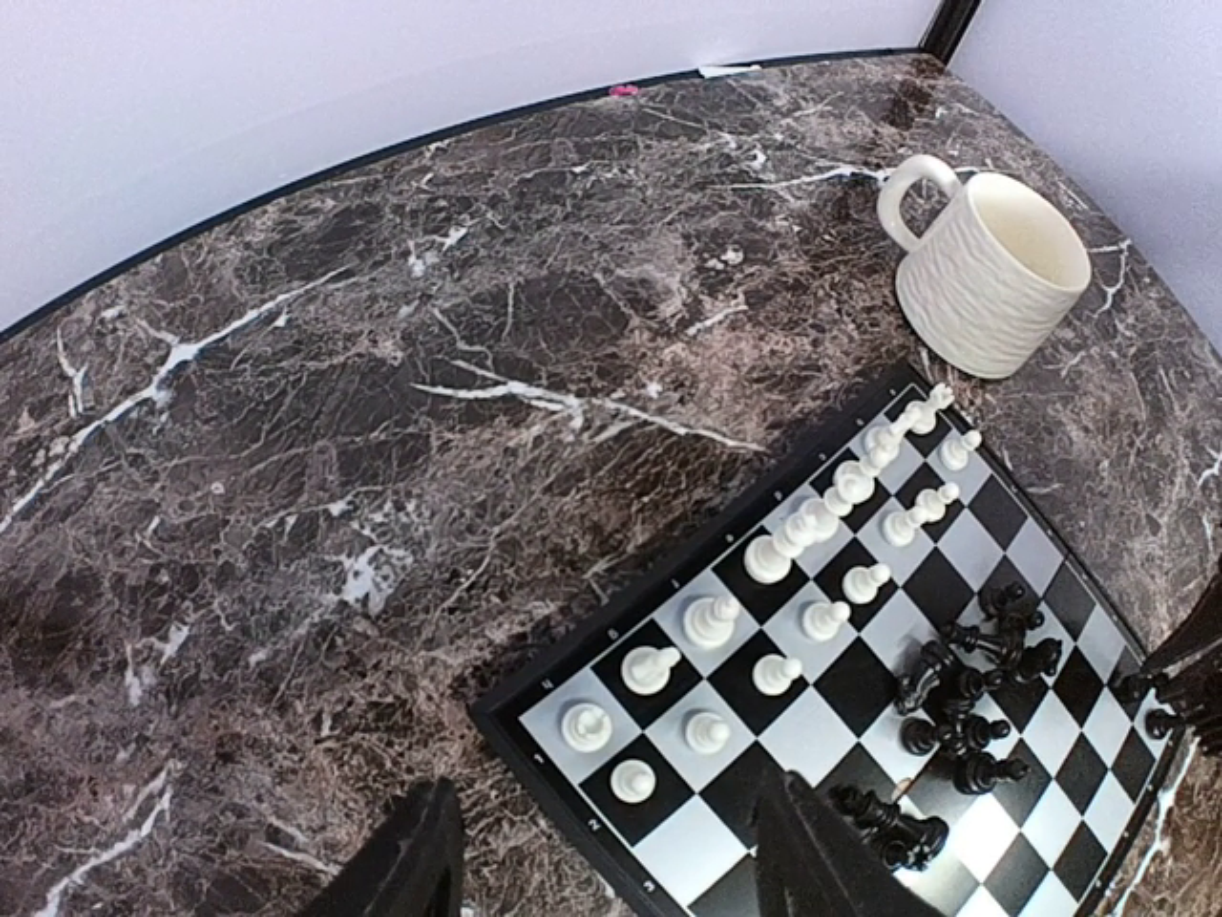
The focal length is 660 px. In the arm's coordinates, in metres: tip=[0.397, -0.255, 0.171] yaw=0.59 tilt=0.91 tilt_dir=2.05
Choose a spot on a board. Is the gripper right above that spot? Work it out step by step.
Board: at (1037, 845)
Spot straight below the gripper: (552, 791)
Error right in the picture ≈ 0.218 m
Error up in the picture ≈ -0.052 m
Picture right, in the arm's axes = (cos(yaw), sin(yaw)) = (cos(0.59), sin(0.59)) = (0.831, 0.556)
Picture up, in the arm's axes = (-sin(yaw), cos(yaw)) = (-0.556, 0.831)
Move = error right * picture right + error up * picture up = 0.218 * (0.831, 0.556) + (-0.052) * (-0.556, 0.831) = (0.210, 0.078) m
Goal = tip + move = (0.397, -0.255) + (0.210, 0.078) = (0.607, -0.177) m
Distance to move = sqrt(0.210^2 + 0.078^2) = 0.224 m
Lined up (within 0.02 m)? 0.224 >= 0.02, so no
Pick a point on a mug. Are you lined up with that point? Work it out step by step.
Mug: at (990, 277)
Spot straight below the gripper: (552, 791)
Error right in the picture ≈ 0.218 m
Error up in the picture ≈ 0.223 m
Picture right, in the arm's axes = (cos(yaw), sin(yaw)) = (cos(0.59), sin(0.59)) = (0.831, 0.556)
Picture up, in the arm's axes = (-sin(yaw), cos(yaw)) = (-0.556, 0.831)
Move = error right * picture right + error up * picture up = 0.218 * (0.831, 0.556) + 0.223 * (-0.556, 0.831) = (0.057, 0.307) m
Goal = tip + move = (0.397, -0.255) + (0.057, 0.307) = (0.454, 0.052) m
Distance to move = sqrt(0.057^2 + 0.307^2) = 0.312 m
Lined up (within 0.02 m)? 0.312 >= 0.02, so no
